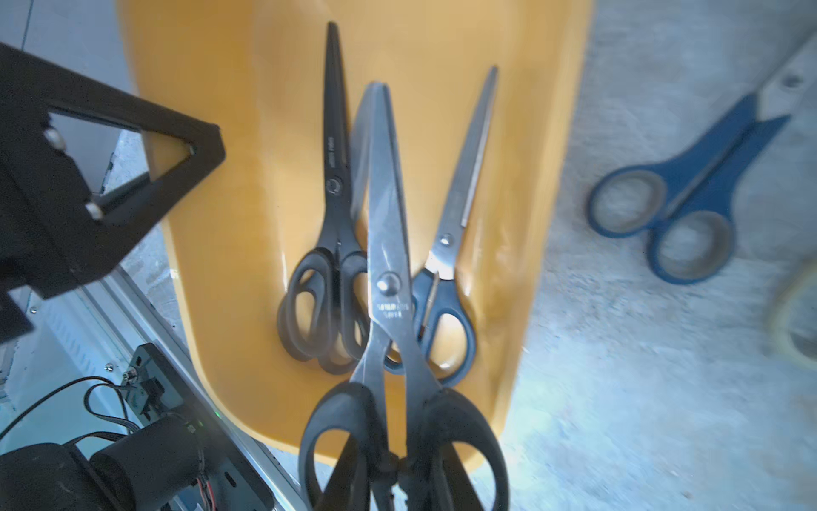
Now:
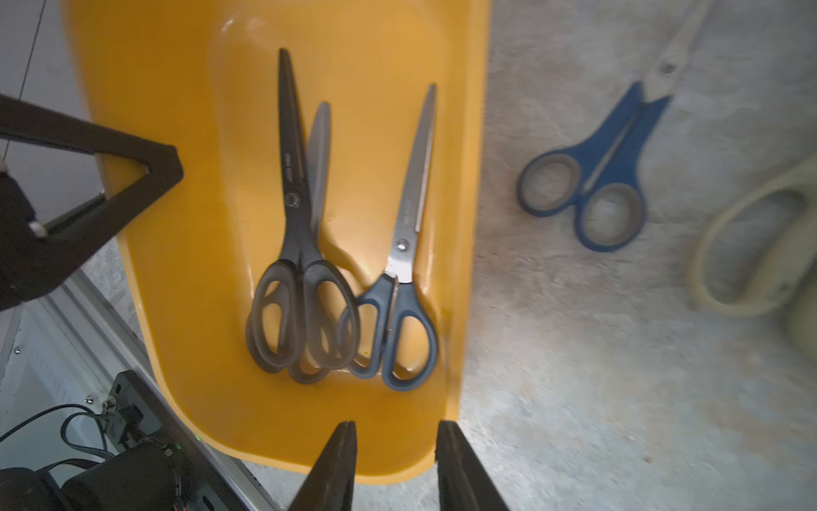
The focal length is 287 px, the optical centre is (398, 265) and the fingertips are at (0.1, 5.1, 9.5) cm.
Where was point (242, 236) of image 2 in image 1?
[278, 222]
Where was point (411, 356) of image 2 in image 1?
[445, 355]
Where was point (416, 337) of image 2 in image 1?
[452, 336]
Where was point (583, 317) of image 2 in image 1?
[640, 348]
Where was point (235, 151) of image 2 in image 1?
[276, 131]
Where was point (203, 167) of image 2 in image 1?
[243, 147]
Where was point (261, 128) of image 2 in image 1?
[305, 108]
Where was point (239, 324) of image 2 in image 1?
[270, 310]
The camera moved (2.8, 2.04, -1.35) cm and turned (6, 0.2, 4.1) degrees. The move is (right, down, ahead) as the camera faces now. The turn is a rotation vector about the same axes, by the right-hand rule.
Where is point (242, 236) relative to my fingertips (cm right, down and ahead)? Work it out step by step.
Match in image 1: (278, 222)
Lens distortion: small
Without the rotation = (278, 222) rotated by (-6, -0.2, -4.1) degrees = (276, 261)
Parallax in x = 276 - 242 = 34 px
Pixels from centre = 276 - 398 = -122 px
Depth = (focal length * move right - pixels from centre * move ahead) / parallax = (287 * 2.8 - (-122) * (-1.35)) / 34 = (803.6 - 164.7) / 34 = 638.9 / 34 = 18.8 cm
Right of the camera = (x - centre x) * depth / focal length = (242 - 398) * 18.8 / 287 = -10.2 cm
Down from the camera = (y - centre y) * depth / focal length = (236 - 265) * 18.8 / 287 = -1.9 cm
Offset = (right, down, depth) - fingertips = (-10.2, -1.9, 18.8) - (0.1, 5.1, 9.5) = (-10.3, -7.0, 9.3) cm
Between the fingers? no
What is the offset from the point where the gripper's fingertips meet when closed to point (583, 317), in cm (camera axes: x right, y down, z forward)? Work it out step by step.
Match in image 1: (640, 348)
Lens distortion: small
Without the rotation = (640, 348) rotated by (-6, -0.2, -4.1) degrees = (653, 363)
Parallax in x = 653 - 583 = 70 px
Pixels from centre = 653 - 398 = 255 px
Depth = (focal length * move right - pixels from centre * move ahead) / parallax = (287 * 2.8 - 255 * (-1.35)) / 70 = (803.6 - (-344.25)) / 70 = 1147.85 / 70 = 16.4 cm
Right of the camera ≈ 10.6 cm
Down from the camera ≈ 2.8 cm
Offset = (right, down, depth) - fingertips = (10.6, 2.8, 16.4) - (0.1, 5.1, 9.5) = (10.5, -2.3, 6.9) cm
Between the fingers? no
